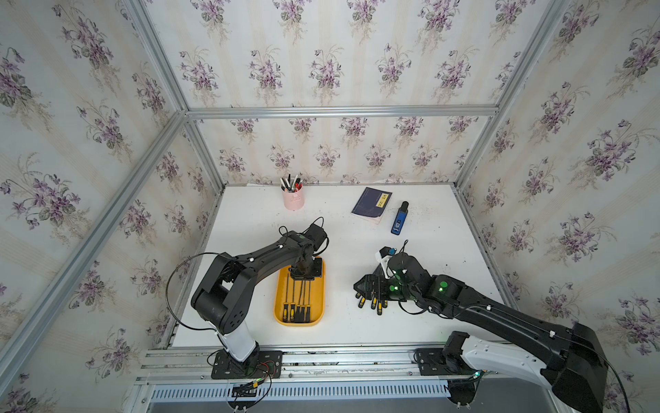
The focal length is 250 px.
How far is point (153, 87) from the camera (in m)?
0.811
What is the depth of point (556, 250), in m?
0.765
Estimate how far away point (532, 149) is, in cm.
84.6
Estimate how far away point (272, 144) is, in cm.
109.9
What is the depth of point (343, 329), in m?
0.814
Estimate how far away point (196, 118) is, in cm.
97.3
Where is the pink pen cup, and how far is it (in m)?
(296, 200), 1.069 m
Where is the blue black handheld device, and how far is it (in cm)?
(400, 219), 106.0 cm
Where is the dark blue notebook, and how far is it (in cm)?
(371, 206), 113.1 cm
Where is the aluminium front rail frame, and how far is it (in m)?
(349, 381), 0.720 m
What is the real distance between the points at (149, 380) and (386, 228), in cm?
92.8
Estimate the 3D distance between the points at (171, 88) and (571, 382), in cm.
125.8
